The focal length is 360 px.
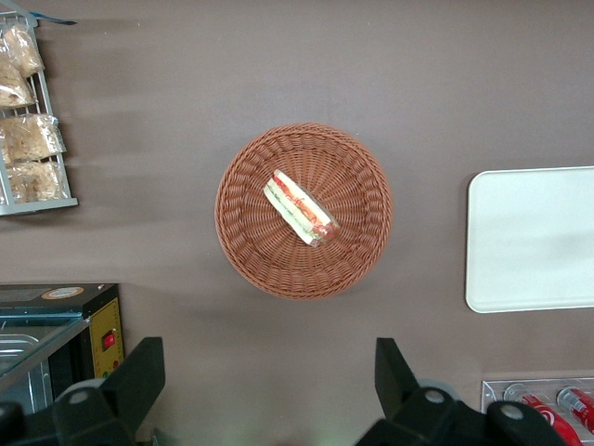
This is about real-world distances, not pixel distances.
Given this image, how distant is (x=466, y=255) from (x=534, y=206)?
142 mm

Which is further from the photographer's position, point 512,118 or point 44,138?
point 512,118

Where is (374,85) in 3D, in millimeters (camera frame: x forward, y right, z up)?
(593, 124, 234)

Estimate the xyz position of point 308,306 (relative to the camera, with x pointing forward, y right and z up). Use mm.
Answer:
(651, 16, -141)

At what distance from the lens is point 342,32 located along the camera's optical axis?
1.902ft

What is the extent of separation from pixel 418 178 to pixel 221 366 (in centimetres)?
49.0

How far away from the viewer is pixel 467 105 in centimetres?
59.8

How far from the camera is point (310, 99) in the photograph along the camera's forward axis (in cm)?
59.5

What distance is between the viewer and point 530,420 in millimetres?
89

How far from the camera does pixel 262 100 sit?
1.946 ft

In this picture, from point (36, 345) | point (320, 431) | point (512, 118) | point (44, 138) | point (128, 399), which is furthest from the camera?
point (320, 431)

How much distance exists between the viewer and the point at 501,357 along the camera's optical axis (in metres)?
0.671

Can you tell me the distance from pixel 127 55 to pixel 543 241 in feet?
2.540

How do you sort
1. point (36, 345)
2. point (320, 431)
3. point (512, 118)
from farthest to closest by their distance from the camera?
point (320, 431) > point (512, 118) > point (36, 345)

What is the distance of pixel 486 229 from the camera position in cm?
63.0

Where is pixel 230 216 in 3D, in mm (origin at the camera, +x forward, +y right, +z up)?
(576, -110, 17)

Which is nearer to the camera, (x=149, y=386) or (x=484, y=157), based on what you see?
(x=149, y=386)

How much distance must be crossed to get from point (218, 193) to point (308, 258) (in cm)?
18.8

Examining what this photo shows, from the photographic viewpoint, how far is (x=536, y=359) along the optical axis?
2.209ft

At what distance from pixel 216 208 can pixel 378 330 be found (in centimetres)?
37.7

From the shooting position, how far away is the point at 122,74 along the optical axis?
22.84 inches

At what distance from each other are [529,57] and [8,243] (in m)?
0.935
